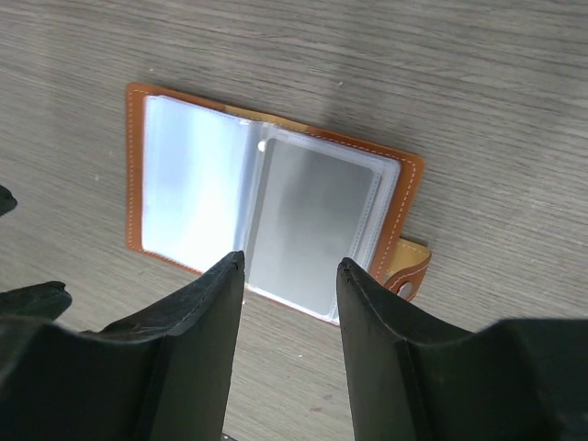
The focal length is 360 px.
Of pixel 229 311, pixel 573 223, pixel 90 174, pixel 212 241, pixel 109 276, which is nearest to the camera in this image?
pixel 229 311

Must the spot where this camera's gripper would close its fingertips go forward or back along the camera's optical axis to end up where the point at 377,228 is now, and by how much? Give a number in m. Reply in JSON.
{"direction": "forward", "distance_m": 0.024}

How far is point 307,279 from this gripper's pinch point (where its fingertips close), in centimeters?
4.7

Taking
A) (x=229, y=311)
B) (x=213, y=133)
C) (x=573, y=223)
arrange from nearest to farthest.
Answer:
(x=229, y=311)
(x=573, y=223)
(x=213, y=133)

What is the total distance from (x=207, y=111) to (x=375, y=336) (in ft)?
0.473

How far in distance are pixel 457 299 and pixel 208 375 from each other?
136 mm

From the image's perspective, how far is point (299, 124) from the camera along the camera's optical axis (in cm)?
17.6

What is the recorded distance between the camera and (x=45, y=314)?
12.6 centimetres

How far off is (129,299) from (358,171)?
200 millimetres

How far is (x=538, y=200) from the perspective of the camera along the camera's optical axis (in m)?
0.153

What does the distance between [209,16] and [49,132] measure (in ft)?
0.470

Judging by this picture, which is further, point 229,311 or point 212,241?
point 212,241

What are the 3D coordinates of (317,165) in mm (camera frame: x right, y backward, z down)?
(10, -170, -26)

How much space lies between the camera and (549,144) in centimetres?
14.5

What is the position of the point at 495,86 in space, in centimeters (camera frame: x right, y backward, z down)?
(8.1, -14.5, -5.4)

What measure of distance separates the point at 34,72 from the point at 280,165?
177mm

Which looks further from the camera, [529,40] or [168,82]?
[168,82]

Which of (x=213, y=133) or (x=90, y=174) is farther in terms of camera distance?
(x=90, y=174)

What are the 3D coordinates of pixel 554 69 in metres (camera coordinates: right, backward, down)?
(0.099, -0.137, -0.058)

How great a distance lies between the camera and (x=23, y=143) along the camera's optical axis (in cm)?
24.9

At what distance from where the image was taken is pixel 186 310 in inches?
3.42

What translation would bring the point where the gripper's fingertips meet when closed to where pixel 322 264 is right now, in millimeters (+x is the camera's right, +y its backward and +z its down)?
(17, -38, 5)

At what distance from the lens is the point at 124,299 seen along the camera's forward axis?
0.266 m

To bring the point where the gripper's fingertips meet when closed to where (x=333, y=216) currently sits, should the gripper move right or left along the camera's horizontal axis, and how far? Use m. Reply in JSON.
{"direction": "right", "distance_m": 0.022}

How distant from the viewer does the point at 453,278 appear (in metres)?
0.177

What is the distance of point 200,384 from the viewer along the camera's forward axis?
84 mm
